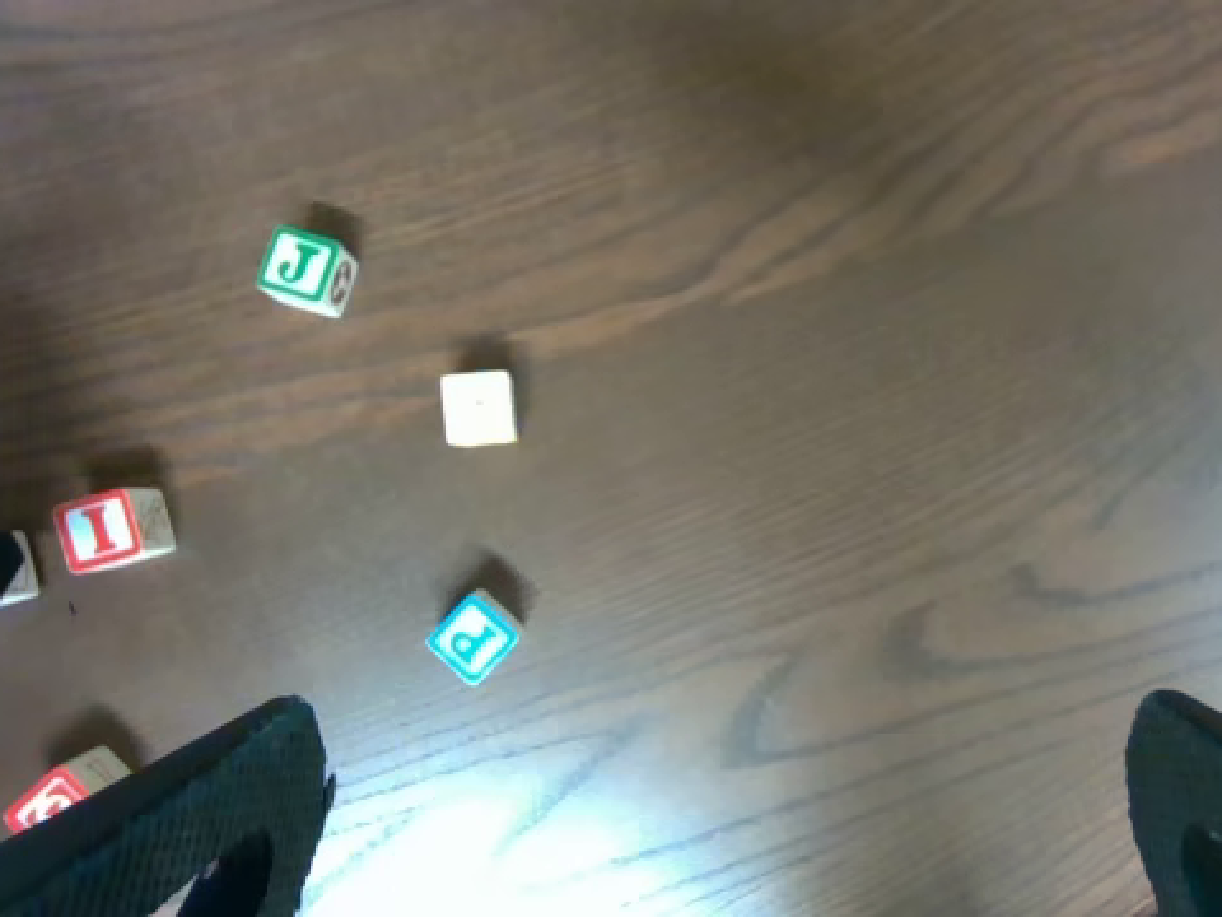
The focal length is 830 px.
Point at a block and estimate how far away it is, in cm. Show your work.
Position in the image: (309, 268)
Edges: (299, 306), (320, 235)
Span in the image = √((320 − 299)² + (306 − 235)²) = 74 px
Actual span ≈ 3.3 cm
Depth = focal length × actual span / span in the image = 830 × 3.3 / 74 = 37.0 cm
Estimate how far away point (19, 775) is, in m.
0.37
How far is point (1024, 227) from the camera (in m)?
0.45
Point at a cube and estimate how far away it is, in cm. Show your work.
Position in the image: (474, 638)
Edges: (448, 664), (503, 608)
Span in the image = √((503 − 448)² + (664 − 608)²) = 78 px
Actual span ≈ 3.4 cm
Depth = focal length × actual span / span in the image = 830 × 3.4 / 78 = 36.2 cm
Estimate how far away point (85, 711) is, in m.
0.37
